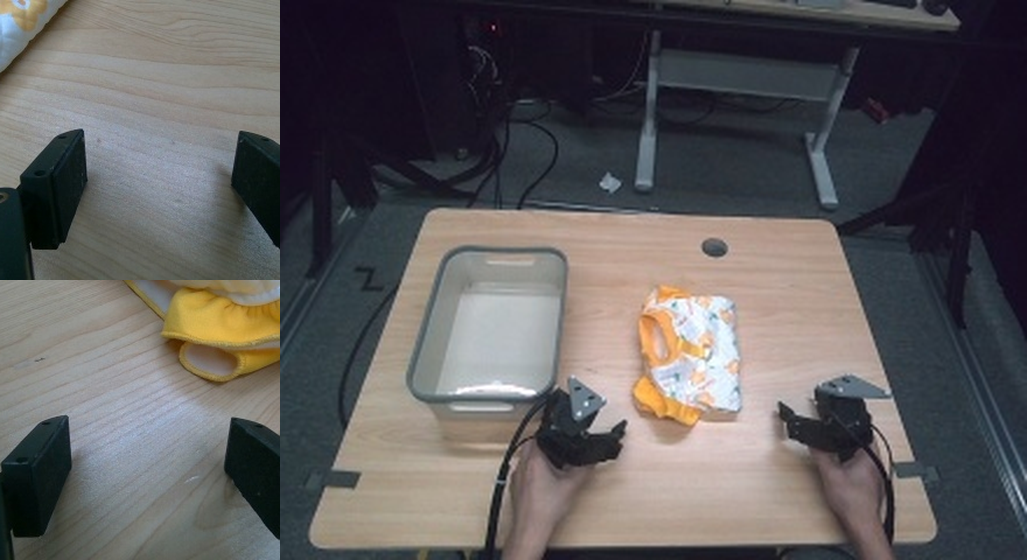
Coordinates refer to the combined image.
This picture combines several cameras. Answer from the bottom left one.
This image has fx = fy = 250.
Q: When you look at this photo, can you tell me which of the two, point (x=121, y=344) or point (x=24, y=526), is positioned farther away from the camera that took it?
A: point (x=121, y=344)
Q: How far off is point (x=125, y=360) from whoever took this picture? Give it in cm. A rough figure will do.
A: 13
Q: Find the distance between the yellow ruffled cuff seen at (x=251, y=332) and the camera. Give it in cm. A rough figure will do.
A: 12
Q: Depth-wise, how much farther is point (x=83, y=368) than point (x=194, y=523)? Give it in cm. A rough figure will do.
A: 3
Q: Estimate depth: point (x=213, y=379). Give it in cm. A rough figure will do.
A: 13
